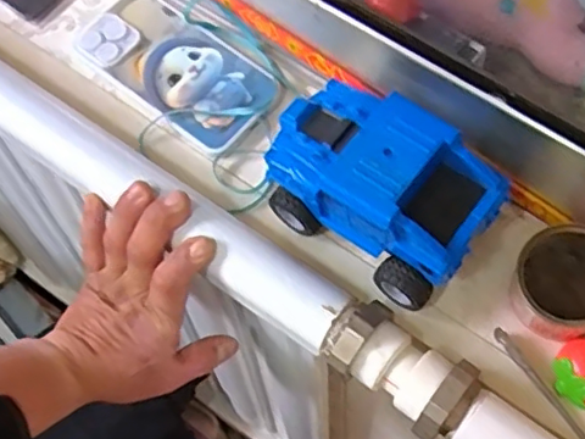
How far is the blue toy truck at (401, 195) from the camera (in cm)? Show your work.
Edges: (281, 114), (468, 252)
Real span ≈ 14.5 cm
Apparent span = √((468 - 281)² + (252 - 114)²) = 232 px
Focal length ≈ 700 px
Depth = focal length · real span / apparent span = 700 · 14.5 / 232 = 43.8 cm
